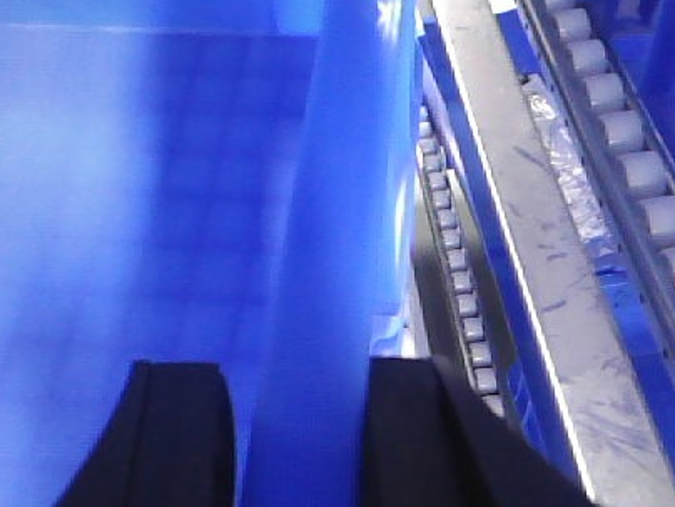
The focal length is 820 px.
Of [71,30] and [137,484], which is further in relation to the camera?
[71,30]

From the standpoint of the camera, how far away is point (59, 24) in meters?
0.364

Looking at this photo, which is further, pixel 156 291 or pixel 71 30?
pixel 71 30

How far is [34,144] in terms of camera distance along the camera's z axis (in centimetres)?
33.5

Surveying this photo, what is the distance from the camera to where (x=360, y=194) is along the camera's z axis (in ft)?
0.459

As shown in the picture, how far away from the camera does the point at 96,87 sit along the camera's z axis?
13.70 inches

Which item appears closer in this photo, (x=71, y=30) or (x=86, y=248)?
(x=86, y=248)

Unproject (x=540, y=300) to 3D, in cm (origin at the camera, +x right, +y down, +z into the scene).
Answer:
(9.7, 2.2, 41.1)

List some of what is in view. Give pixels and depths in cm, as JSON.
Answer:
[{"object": "grey roller rail", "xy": [630, 184], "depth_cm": 50.0}]

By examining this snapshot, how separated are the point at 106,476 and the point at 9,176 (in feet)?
0.895

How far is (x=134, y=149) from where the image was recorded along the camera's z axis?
0.333 m

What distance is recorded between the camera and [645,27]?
19.87 inches

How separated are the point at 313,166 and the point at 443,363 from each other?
0.047 meters

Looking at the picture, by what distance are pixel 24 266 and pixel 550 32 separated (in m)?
0.424

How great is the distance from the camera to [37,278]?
0.307m

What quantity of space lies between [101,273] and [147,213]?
3.0cm

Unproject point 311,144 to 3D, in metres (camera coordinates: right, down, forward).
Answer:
(-0.005, -0.019, 0.147)

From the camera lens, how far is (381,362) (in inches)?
4.38
